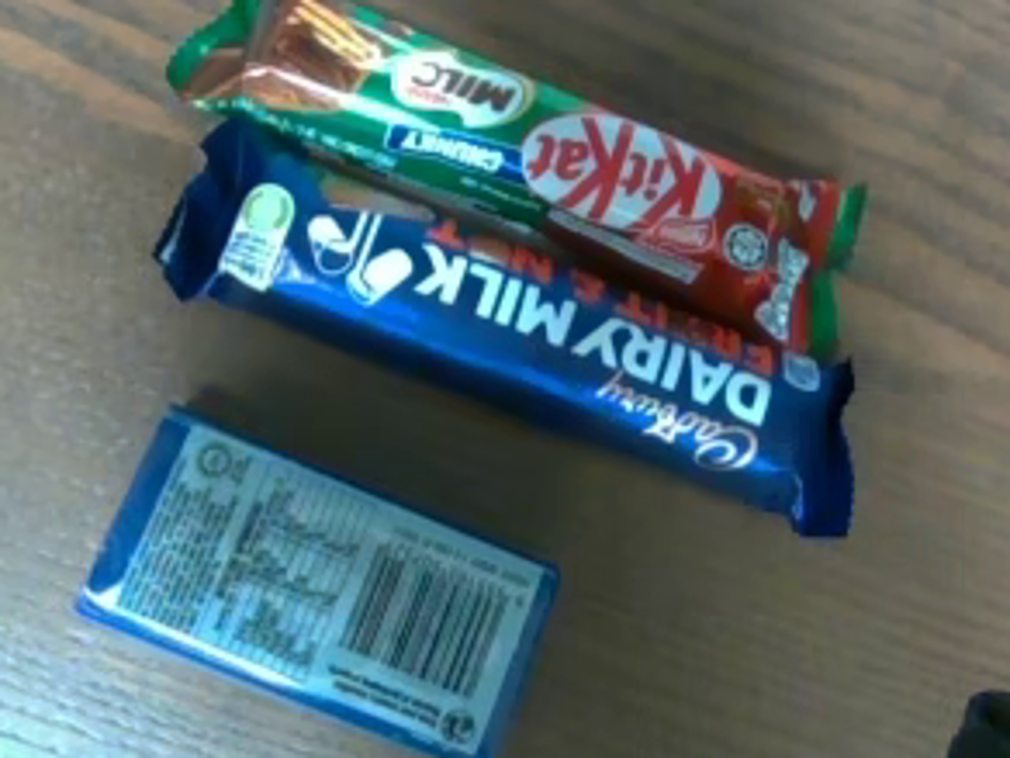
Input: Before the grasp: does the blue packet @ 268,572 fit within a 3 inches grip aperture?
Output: yes
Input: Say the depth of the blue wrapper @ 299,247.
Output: 21.2 centimetres
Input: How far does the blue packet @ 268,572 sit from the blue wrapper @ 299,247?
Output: 6.0 centimetres
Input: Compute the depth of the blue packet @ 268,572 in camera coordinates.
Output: 19.4 centimetres
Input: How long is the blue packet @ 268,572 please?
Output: 7.6 centimetres
